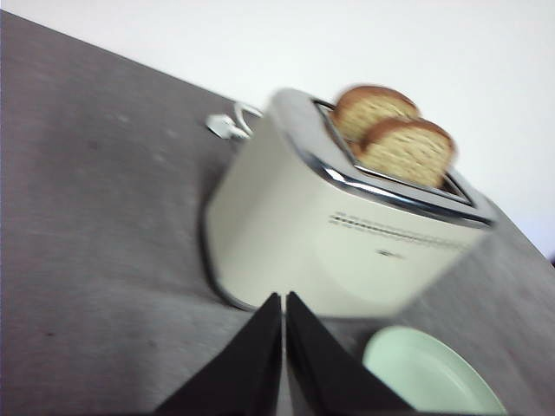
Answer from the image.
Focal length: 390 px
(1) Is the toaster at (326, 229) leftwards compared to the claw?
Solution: No.
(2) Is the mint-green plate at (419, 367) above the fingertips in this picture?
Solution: No.
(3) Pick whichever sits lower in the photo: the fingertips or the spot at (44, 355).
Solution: The spot at (44, 355).
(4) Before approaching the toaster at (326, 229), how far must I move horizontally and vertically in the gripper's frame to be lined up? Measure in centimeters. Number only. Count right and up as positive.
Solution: (3.3, -5.4)
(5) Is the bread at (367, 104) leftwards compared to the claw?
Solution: No.
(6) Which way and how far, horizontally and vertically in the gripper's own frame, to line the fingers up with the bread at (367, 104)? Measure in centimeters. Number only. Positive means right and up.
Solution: (7.7, 3.3)
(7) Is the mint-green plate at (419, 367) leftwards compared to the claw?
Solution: No.
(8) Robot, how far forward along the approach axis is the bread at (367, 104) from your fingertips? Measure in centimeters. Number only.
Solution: 27.6
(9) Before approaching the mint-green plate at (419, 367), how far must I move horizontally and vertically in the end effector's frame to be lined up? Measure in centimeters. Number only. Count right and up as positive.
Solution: (15.6, -26.5)
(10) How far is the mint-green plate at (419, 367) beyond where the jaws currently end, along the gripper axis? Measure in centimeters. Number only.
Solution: 26.2
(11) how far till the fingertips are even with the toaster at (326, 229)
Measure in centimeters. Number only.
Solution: 18.3
